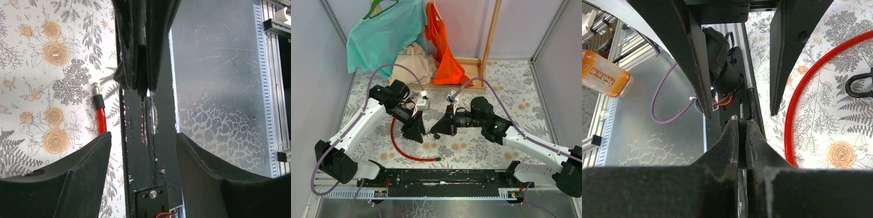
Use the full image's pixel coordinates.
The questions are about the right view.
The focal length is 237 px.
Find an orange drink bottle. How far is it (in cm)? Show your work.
Position in the image: (598, 73)
Opposite edges: (582, 84), (597, 54)
Apparent span = √((597 − 582)² + (84 − 54)²) = 34 px
Real span ≈ 9.5 cm
Depth = focal length × real span ÷ apparent span = 237 × 9.5 ÷ 34 = 66.2 cm
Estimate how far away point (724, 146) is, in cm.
10.0
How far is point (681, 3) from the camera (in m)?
0.124
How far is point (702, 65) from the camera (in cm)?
16.7
